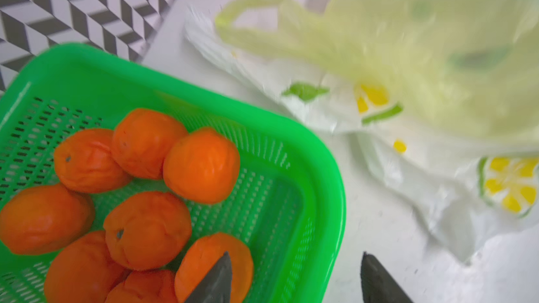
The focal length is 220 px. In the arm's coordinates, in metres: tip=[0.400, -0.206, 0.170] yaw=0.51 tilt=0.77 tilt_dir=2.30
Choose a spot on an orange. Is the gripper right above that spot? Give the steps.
Orange: at (201, 166)
Where the gripper would land: (305, 233)
Offset right in the image ~ -0.089 m
Offset up in the image ~ 0.051 m
Image right, in the arm's axes = (cos(yaw), sin(yaw)) = (cos(0.51), sin(0.51)) = (0.873, 0.488)
Image up, in the arm's axes = (-sin(yaw), cos(yaw)) = (-0.488, 0.873)
Move = offset right * image right + offset up * image up = -0.089 * (0.873, 0.488) + 0.051 * (-0.488, 0.873) = (-0.103, 0.001) m
Goal = tip + move = (0.400, -0.206) + (-0.103, 0.001) = (0.297, -0.205) m
Distance to move = sqrt((-0.103)**2 + 0.001**2) = 0.103 m
Lined up (within 0.02 m)? 0.103 >= 0.02, so no
